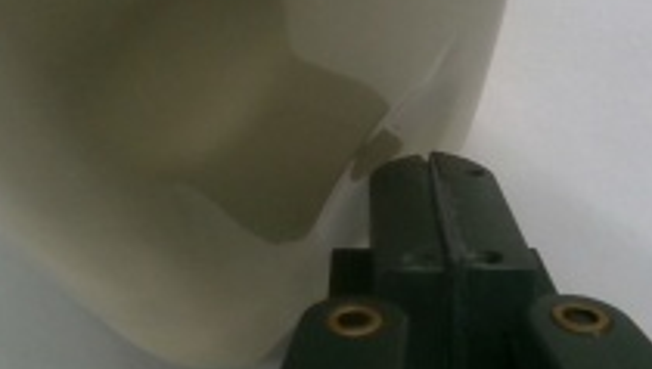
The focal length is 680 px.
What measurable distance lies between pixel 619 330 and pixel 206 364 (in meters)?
0.064

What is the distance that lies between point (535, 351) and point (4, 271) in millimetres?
111

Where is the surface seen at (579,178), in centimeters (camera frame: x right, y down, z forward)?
(5.4, -0.1, 14.1)

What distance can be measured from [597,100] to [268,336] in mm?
92

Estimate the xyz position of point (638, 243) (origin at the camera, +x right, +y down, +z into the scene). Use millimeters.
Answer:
(63, 12, 133)

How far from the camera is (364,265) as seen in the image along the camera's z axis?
0.086 metres

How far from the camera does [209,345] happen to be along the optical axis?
10.5 centimetres

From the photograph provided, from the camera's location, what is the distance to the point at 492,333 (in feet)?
0.247

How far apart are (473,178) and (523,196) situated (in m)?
0.045

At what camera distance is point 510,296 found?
0.247 feet

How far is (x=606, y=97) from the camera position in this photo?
0.150 meters

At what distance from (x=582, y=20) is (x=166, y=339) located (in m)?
0.122

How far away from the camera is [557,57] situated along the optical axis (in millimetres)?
155

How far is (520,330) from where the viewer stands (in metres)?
0.070

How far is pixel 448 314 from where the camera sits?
2.99 inches

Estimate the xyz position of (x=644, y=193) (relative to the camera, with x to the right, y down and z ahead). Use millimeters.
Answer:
(67, 2, 138)

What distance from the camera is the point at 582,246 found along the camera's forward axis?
5.26 inches
